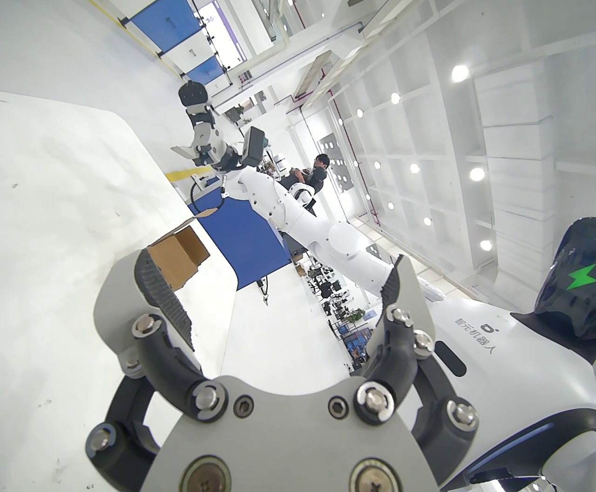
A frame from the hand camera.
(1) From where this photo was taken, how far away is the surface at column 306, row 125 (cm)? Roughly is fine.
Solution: 597 centimeters, roughly.
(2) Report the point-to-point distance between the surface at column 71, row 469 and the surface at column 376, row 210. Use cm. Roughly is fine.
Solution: roughly 716 centimeters
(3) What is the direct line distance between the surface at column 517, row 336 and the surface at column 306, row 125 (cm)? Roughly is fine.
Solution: It's about 669 centimeters.
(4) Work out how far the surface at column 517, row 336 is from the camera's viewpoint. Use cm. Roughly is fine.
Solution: Roughly 33 centimeters from the viewpoint.
